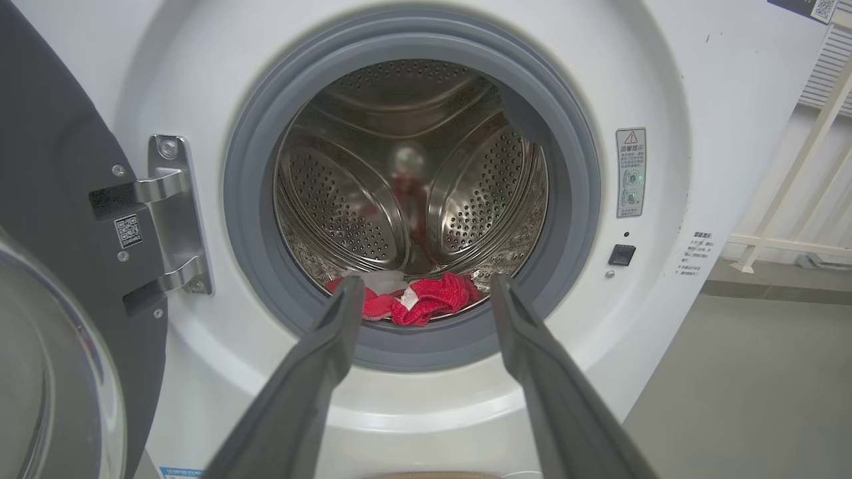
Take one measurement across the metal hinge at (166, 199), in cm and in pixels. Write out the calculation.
Physical size ≈ 12.0 cm
Edge pixels: (155, 135), (181, 287)
Size in the image = √((181 − 155)² + (287 − 135)²) = 154 px
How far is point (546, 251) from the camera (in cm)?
33.9
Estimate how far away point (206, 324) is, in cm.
30.5
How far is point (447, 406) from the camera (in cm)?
38.5
